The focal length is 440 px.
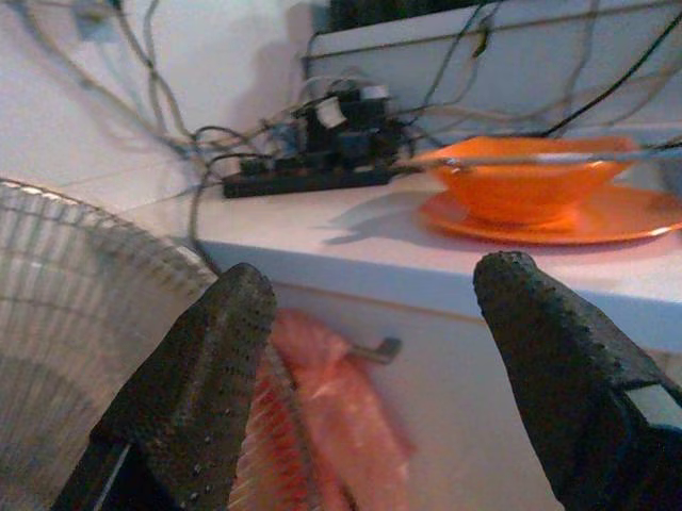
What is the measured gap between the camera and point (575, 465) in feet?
0.215

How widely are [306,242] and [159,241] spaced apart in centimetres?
13.8

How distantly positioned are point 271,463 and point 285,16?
0.795m

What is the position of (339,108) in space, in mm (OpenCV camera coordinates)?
(-11, -262, 756)

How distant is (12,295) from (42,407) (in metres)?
0.078

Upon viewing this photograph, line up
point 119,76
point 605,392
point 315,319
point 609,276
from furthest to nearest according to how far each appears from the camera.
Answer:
point 119,76 → point 315,319 → point 609,276 → point 605,392

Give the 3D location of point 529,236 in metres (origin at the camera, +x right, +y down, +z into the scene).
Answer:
(0.148, -0.016, 0.346)

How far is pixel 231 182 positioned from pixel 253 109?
23.8 cm

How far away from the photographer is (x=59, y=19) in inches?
19.74

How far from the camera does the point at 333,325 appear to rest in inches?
15.87

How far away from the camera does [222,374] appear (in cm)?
7.2

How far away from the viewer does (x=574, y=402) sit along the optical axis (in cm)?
6.6

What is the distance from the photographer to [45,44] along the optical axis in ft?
1.615

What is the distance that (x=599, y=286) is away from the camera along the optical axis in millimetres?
274

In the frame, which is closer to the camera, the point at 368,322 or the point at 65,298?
the point at 65,298

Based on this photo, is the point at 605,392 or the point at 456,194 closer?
the point at 605,392

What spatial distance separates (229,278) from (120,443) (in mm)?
44

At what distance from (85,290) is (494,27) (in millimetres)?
675

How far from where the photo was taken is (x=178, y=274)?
32.7 centimetres

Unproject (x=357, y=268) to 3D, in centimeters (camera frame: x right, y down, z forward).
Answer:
(1.0, 1.0, 35.7)

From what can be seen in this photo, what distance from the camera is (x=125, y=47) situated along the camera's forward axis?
0.569 m

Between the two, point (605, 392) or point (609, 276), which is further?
point (609, 276)

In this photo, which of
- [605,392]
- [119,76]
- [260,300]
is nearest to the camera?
[605,392]
